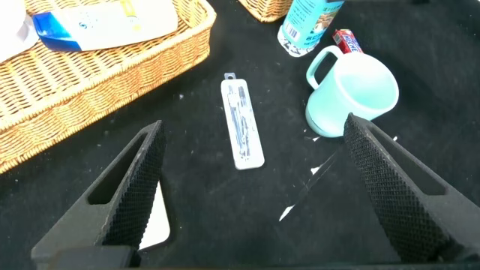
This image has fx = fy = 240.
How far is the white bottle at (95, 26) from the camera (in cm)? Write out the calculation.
Actual span ≈ 16.3 cm
Edge pixels: (39, 35), (176, 14)
Span in the image = √((176 − 39)² + (35 − 14)²) = 139 px
Depth = focal length × actual span ÷ span in the image = 240 × 16.3 ÷ 139 = 28.1 cm
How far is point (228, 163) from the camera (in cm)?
30.2
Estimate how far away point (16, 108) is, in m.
0.273
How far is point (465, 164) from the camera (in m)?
0.367
